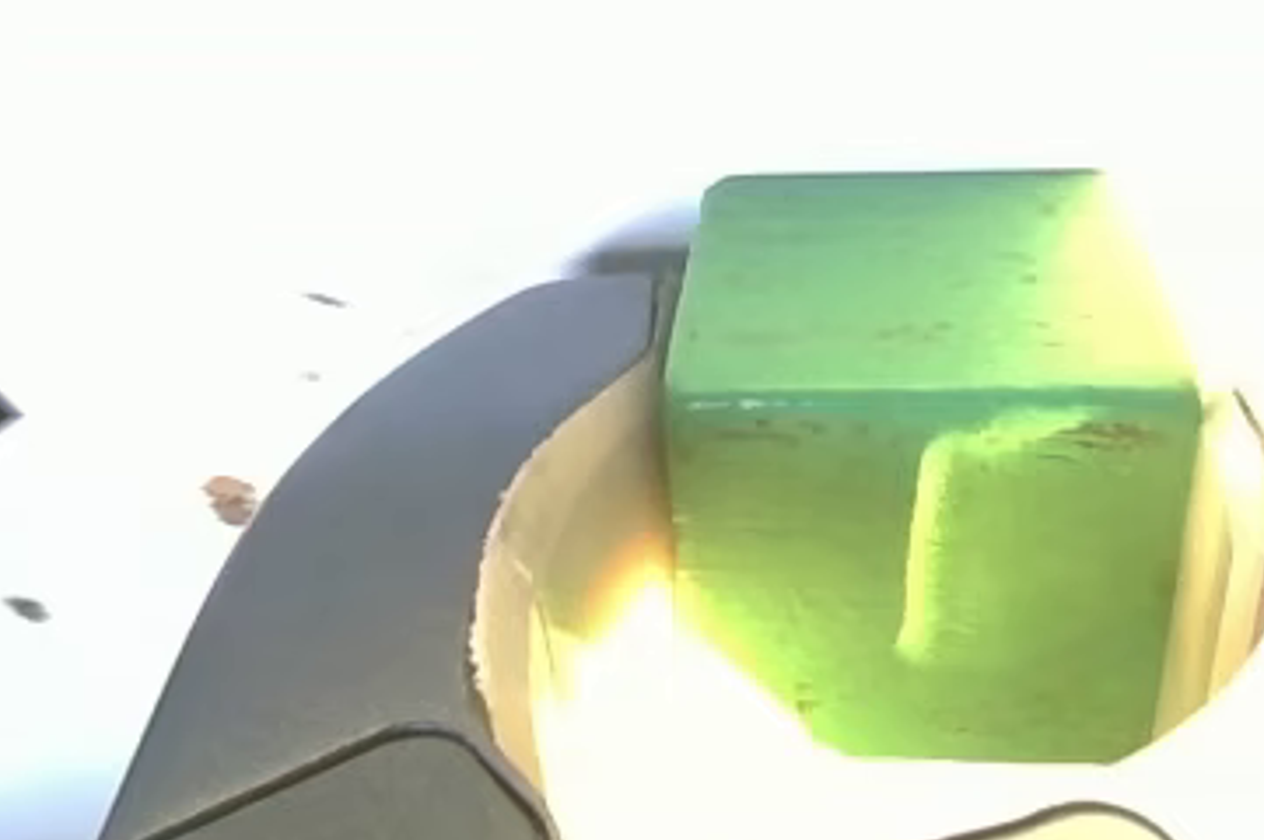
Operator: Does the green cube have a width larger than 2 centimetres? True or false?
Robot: true
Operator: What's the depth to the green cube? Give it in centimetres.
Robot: 10
